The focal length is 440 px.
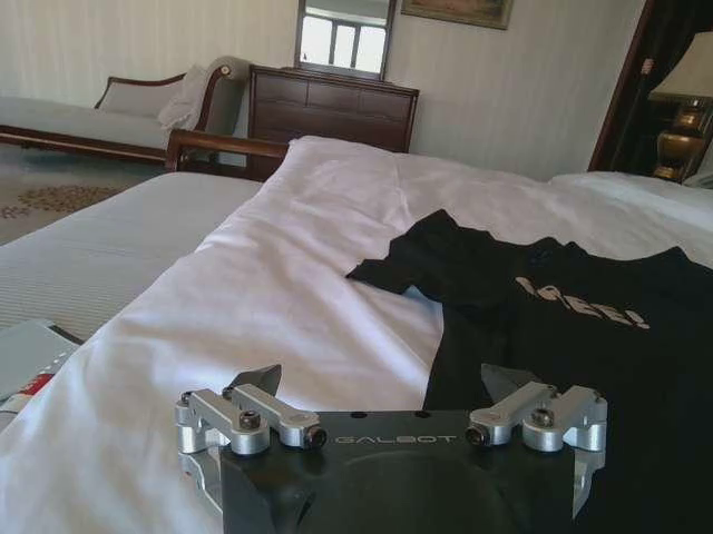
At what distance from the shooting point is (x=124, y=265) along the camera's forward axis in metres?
0.84

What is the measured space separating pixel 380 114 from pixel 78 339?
2.73 meters

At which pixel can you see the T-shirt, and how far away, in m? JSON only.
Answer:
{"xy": [579, 335], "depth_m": 0.450}

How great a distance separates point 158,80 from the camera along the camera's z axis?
333.0cm

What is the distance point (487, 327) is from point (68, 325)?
0.58 metres

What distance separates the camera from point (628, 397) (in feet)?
1.21

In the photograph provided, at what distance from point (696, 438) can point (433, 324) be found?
22.4 cm

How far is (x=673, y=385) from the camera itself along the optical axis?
1.319 ft

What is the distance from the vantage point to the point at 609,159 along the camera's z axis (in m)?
3.44

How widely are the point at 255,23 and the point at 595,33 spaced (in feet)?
8.22

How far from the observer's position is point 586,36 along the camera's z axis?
3.22m

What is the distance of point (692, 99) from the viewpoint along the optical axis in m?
2.14

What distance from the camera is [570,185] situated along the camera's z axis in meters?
1.71

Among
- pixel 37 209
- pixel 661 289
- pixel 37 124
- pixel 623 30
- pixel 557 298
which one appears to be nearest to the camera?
pixel 557 298

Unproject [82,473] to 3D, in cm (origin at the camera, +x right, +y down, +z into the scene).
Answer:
(-14.7, 10.7, 23.3)

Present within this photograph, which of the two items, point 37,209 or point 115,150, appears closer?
point 37,209

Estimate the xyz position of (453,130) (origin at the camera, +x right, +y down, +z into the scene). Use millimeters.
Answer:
(763, -1138, 3484)

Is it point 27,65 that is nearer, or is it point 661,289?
point 661,289
